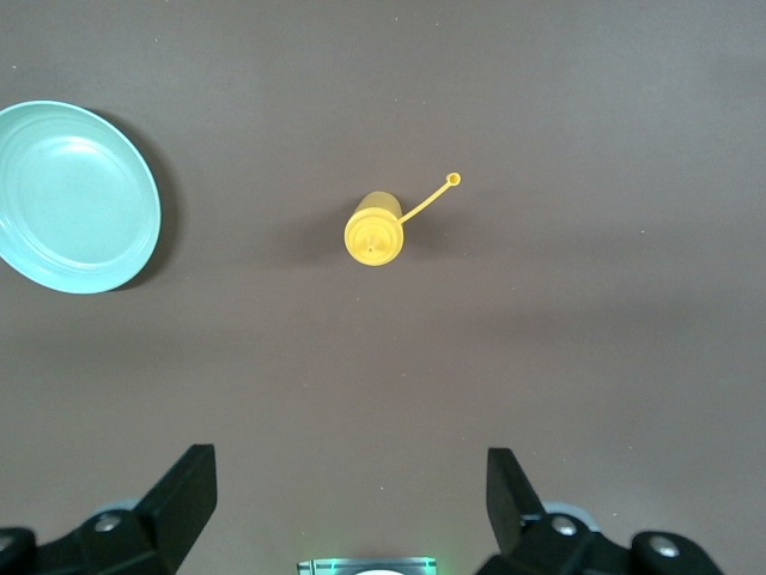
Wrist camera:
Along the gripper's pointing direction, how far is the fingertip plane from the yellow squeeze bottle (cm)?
20.6

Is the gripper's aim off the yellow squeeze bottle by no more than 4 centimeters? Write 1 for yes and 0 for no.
0

